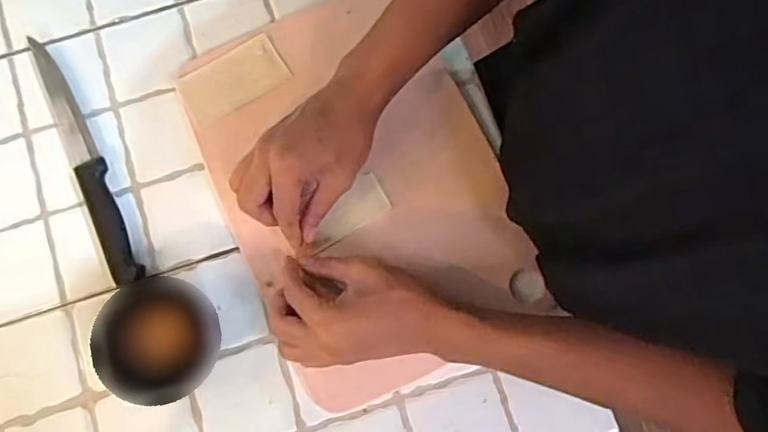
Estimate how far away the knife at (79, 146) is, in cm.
51.2
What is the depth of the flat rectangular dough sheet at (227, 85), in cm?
52.9
